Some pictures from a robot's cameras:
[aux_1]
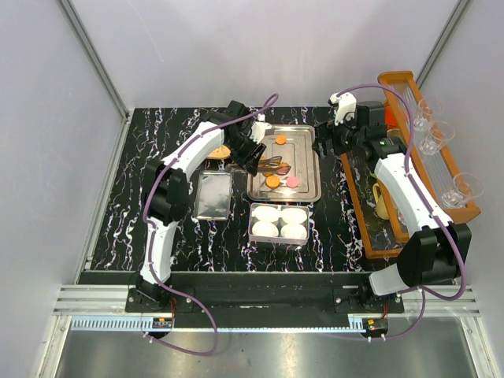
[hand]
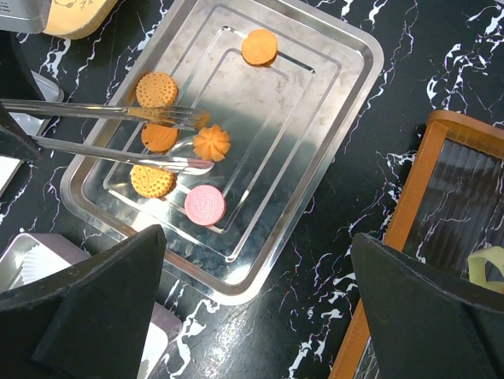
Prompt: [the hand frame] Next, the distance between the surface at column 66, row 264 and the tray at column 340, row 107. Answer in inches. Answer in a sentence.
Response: The vector from the surface at column 66, row 264 to the tray at column 340, row 107 has a length of 13.3 inches.

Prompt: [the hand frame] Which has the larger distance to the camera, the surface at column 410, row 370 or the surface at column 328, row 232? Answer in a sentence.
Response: As for the surface at column 410, row 370 and the surface at column 328, row 232, the farther away is the surface at column 328, row 232.

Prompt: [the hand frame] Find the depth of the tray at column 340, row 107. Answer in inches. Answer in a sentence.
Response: Measured from the camera, the tray at column 340, row 107 is 15.2 inches away.

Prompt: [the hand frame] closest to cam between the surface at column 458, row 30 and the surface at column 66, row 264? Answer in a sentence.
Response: Between the surface at column 66, row 264 and the surface at column 458, row 30, the nearer to the camera turns out to be the surface at column 66, row 264.

